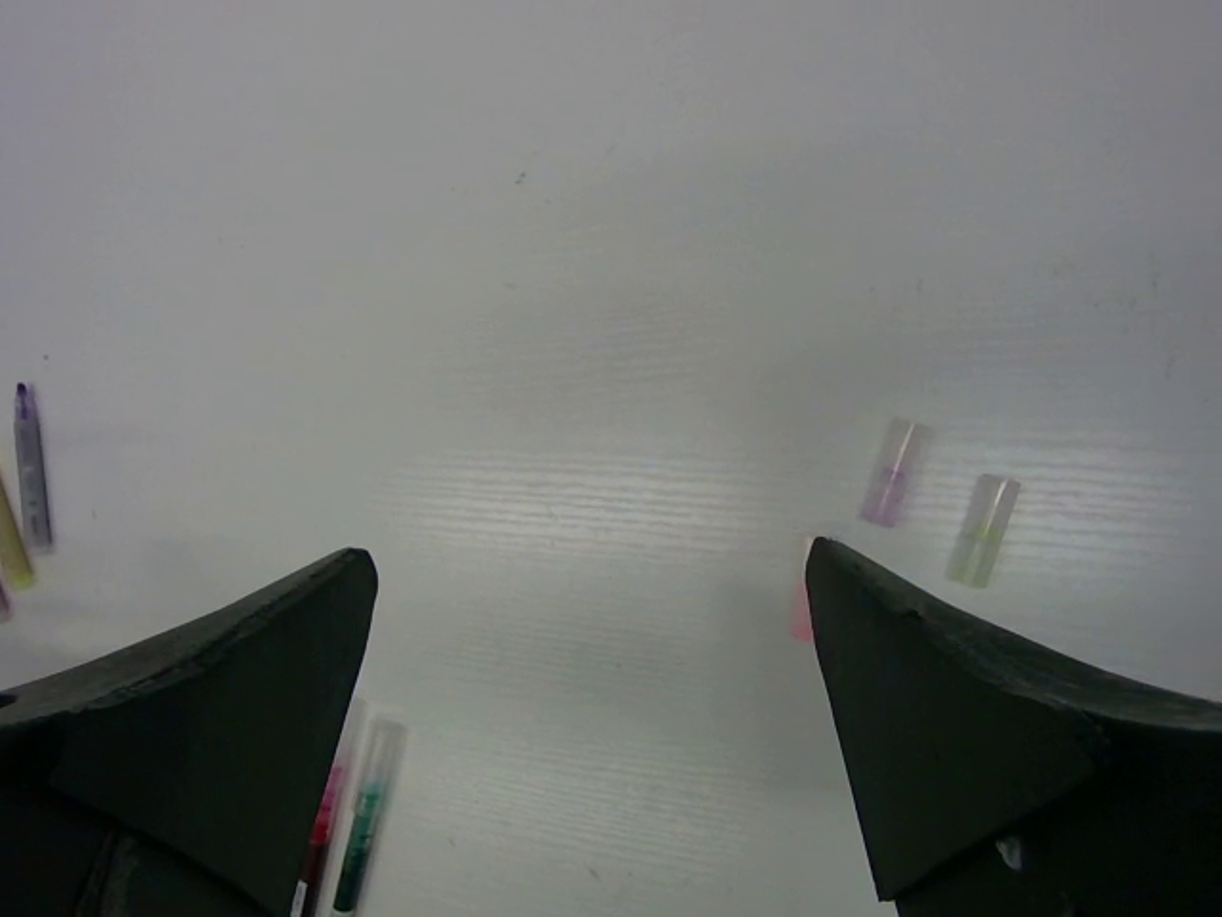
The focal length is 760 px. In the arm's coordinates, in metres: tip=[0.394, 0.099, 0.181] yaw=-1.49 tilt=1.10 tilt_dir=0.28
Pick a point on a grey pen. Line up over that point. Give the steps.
Grey pen: at (31, 472)
Spot straight below the gripper: (746, 582)
Offset right in the picture ≈ -0.407 m
Offset up in the picture ≈ 0.070 m
Picture right, in the arm's axes = (cos(yaw), sin(yaw)) = (cos(-1.49), sin(-1.49)) = (0.081, -0.997)
Picture up, in the arm's axes = (-sin(yaw), cos(yaw)) = (0.997, 0.081)
Move = offset right × picture right + offset up × picture up = -0.407 × (0.081, -0.997) + 0.070 × (0.997, 0.081) = (0.037, 0.411) m
Target = tip + move = (0.394, 0.099) + (0.037, 0.411) = (0.431, 0.510) m
Distance to move = √(0.037² + 0.411²) = 0.413 m
Lined up before moving (within 0.02 m)? 0.413 ≥ 0.02, so no
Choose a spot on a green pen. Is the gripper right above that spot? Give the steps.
Green pen: at (388, 736)
Spot straight below the gripper: (746, 582)
Offset right in the picture ≈ -0.164 m
Offset up in the picture ≈ -0.065 m
Picture right, in the arm's axes = (cos(yaw), sin(yaw)) = (cos(-1.49), sin(-1.49)) = (0.081, -0.997)
Picture up, in the arm's axes = (-sin(yaw), cos(yaw)) = (0.997, 0.081)
Move = offset right × picture right + offset up × picture up = -0.164 × (0.081, -0.997) + (-0.065) × (0.997, 0.081) = (-0.078, 0.158) m
Target = tip + move = (0.394, 0.099) + (-0.078, 0.158) = (0.316, 0.257) m
Distance to move = √((-0.078)² + 0.158²) = 0.176 m
Lined up (within 0.02 m)? 0.176 ≥ 0.02, so no
